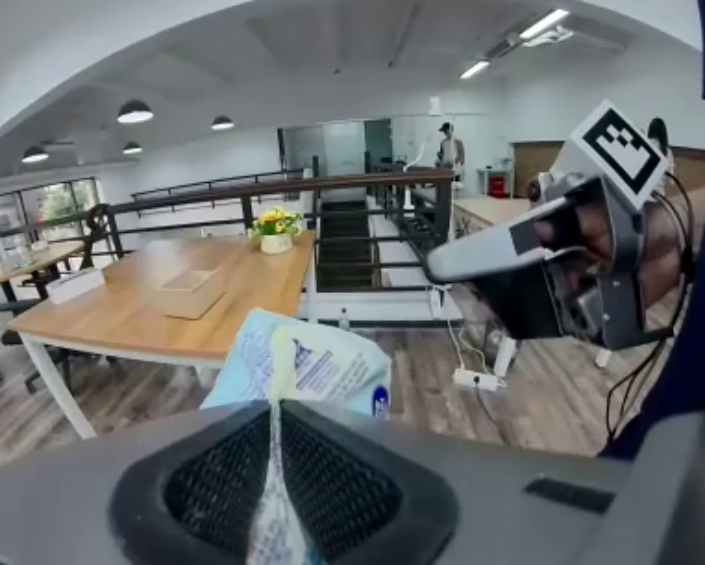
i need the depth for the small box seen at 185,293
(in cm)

58 cm.

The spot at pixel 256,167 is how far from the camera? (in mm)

6084 mm.

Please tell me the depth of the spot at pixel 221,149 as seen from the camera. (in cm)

575 cm.

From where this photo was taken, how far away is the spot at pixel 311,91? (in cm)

548 cm.

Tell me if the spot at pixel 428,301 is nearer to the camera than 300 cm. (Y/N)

Y.

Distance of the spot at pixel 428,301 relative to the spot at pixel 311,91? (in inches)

227 in.

